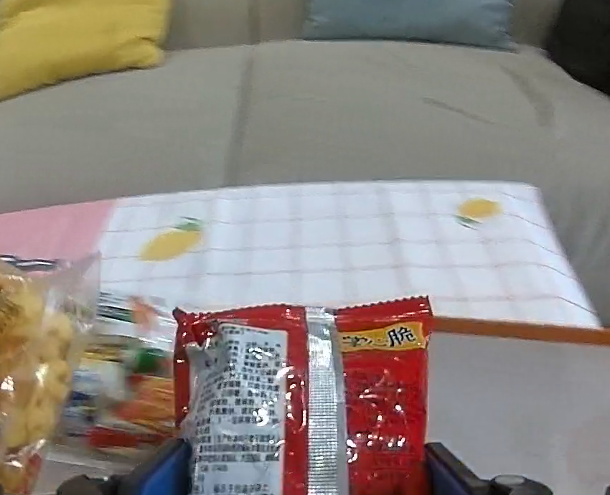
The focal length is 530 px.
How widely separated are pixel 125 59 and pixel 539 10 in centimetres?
90.0

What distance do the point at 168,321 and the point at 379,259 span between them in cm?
20.6

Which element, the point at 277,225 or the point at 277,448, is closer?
the point at 277,448

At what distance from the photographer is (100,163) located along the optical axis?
70.6 centimetres

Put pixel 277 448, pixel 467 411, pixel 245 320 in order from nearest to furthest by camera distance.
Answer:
pixel 277 448, pixel 245 320, pixel 467 411

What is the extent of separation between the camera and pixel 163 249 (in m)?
0.542

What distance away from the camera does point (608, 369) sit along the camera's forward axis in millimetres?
287

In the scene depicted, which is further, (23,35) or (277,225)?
(23,35)

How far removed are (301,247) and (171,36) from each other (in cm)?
84.8

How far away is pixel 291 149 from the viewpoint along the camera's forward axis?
0.703 meters

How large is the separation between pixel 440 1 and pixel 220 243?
0.784 meters

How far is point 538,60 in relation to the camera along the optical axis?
97.6 cm

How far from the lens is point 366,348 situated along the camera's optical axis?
5.35 inches

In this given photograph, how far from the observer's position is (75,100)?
0.883 m

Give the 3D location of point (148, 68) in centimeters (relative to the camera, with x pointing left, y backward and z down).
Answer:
(30.1, -97.9, -35.6)

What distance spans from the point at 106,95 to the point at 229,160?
341 millimetres

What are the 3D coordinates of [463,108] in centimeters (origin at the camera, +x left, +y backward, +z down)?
(-23.6, -76.7, -21.4)

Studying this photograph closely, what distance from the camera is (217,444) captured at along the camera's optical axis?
0.105 metres

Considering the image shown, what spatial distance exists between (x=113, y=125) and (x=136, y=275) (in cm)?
38.3

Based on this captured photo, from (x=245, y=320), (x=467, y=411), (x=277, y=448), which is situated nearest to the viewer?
(x=277, y=448)

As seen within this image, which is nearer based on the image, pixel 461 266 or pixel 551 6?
pixel 461 266

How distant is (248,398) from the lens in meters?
0.112

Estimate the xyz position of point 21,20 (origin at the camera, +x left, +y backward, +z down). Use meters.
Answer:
(0.618, -0.998, -0.526)
